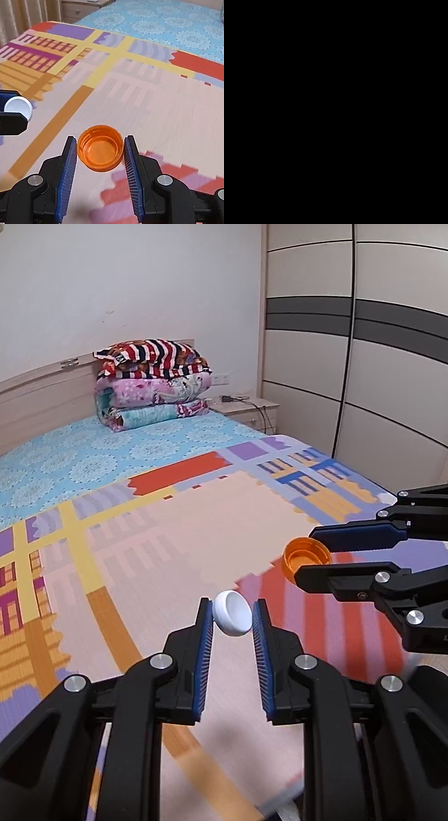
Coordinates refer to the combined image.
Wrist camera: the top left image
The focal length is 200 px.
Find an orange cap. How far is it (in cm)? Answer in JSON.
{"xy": [101, 152], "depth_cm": 12.3}
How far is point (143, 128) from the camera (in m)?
0.287
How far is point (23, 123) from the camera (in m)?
0.124
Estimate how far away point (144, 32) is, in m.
1.111
